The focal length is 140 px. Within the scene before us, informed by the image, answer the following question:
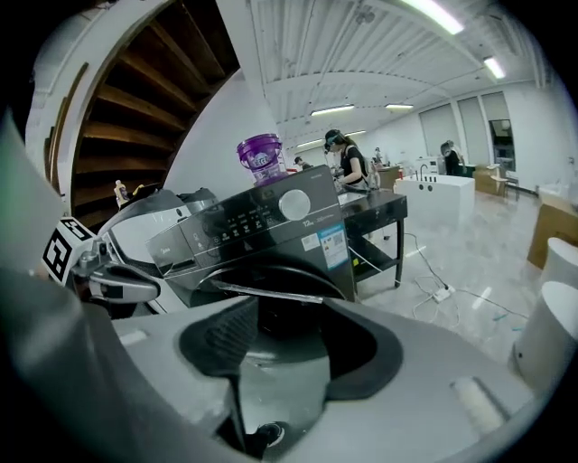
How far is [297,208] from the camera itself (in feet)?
0.910

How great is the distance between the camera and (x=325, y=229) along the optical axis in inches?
12.33

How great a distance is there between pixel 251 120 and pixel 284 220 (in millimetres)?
1763

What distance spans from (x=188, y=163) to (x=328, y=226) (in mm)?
1875

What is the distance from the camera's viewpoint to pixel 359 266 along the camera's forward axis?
101.9cm

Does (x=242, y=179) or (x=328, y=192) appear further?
(x=242, y=179)

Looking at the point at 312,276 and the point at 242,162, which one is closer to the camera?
the point at 312,276

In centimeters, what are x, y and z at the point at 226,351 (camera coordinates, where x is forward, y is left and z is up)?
(6.0, 3.8, -6.9)

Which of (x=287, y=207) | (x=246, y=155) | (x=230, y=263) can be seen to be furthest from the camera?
(x=246, y=155)

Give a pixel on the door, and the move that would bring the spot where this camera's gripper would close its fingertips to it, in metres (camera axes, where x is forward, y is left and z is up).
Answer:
(272, 281), offset (0.189, 0.035, -0.057)

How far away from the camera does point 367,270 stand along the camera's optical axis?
3.093 feet

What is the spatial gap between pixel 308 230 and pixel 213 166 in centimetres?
164.4

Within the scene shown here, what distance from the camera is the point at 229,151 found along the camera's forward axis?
1.398 meters

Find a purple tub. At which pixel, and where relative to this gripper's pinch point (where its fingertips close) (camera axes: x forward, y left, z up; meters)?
(260,156), offset (0.310, 0.094, 0.306)

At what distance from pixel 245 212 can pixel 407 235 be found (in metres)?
2.283

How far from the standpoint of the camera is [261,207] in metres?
0.283

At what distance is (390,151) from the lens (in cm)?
400.8

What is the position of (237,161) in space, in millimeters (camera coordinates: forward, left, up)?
(1446, 635, 841)

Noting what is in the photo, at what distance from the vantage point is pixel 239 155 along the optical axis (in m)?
0.440
